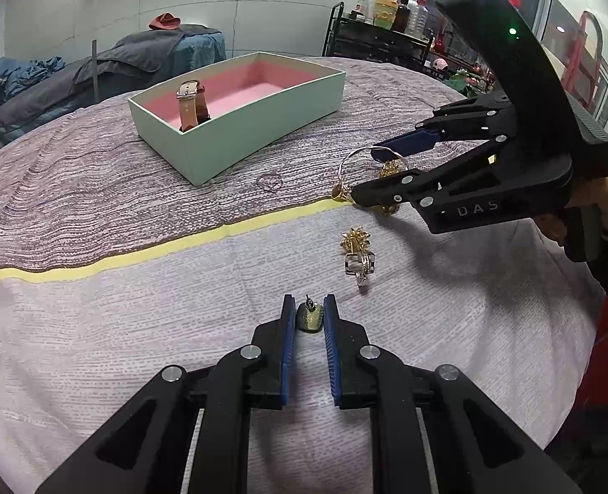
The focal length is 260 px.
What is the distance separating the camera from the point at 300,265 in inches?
5.78

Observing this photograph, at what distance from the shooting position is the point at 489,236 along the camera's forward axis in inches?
6.31

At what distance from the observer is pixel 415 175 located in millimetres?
137

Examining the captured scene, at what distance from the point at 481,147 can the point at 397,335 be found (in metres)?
0.110

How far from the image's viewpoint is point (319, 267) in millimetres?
147

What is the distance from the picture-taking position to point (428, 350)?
11.3cm

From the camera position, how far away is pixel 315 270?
0.145m

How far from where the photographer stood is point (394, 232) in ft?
0.541

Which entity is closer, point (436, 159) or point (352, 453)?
point (352, 453)

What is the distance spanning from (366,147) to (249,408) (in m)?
0.232

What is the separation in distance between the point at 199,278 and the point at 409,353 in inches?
4.68

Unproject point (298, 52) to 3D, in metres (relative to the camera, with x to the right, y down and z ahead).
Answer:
(-0.032, -1.029, 1.096)

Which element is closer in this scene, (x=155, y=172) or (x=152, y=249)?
(x=152, y=249)

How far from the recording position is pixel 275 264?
14.6 centimetres

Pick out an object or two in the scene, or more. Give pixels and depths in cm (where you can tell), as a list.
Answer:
- silver ring (359, 265)
- bangle (350, 161)
- small olive-gold stud earring (309, 319): 12.3 cm

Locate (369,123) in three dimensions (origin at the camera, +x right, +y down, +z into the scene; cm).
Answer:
(7.6, -14.2, 26.7)

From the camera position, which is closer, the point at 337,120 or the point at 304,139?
the point at 304,139

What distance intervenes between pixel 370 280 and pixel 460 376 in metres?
0.083
